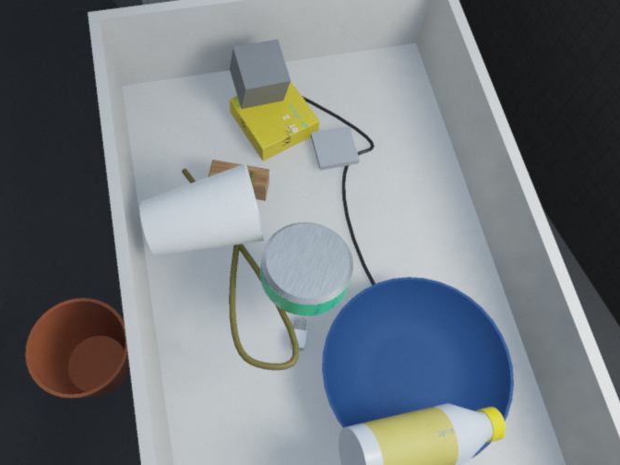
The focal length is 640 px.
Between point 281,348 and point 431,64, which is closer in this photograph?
point 281,348

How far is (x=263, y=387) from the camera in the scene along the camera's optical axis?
2.140 feet

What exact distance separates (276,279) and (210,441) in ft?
0.60

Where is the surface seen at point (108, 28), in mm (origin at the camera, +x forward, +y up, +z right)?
(690, 220, -217)

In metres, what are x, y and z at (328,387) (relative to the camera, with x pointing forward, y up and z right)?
(0.615, -0.148, 0.018)

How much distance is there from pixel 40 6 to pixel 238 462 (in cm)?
61.9

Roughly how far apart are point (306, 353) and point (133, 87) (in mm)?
388

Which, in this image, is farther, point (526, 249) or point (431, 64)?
point (431, 64)

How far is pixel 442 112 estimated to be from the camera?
0.79 metres

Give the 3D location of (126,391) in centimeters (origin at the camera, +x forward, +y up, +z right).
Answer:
(64.4, -16.0, -18.4)

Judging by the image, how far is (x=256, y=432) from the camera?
2.082ft

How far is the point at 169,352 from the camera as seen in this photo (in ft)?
2.16

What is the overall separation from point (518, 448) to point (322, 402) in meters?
0.20

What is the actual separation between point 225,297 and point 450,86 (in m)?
0.36

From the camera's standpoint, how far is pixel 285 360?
66.5 cm

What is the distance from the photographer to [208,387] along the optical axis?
649 millimetres

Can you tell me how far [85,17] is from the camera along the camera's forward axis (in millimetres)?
823

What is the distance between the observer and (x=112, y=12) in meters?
0.68

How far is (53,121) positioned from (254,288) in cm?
31.8

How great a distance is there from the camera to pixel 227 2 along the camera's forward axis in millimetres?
696
